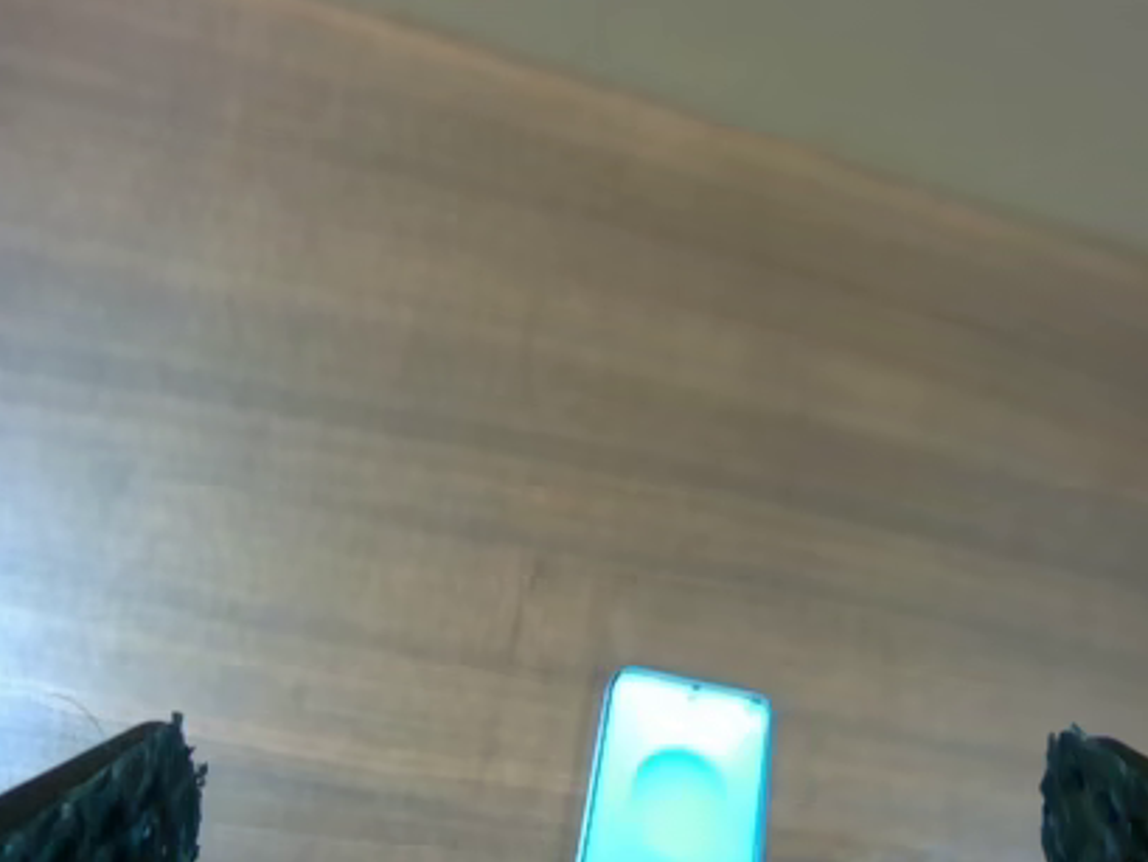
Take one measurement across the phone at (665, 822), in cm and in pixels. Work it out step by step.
Real size ≈ 7.1 cm
Opposite edges: (583, 809), (761, 838)
Size in the image = √((761 − 583)² + (838 − 809)²) = 180 px
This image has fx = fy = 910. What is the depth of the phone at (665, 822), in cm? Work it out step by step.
Distance from the camera = focal length × real size ÷ size in the image = 910 × 7.1 ÷ 180 = 35.9 cm
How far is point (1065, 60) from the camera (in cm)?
46.0
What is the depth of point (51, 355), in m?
0.368
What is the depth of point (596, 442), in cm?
41.6
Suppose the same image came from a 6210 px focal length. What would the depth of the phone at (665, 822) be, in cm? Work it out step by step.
Distance from the camera = focal length × real size ÷ size in the image = 6210 × 7.1 ÷ 180 = 244.9 cm
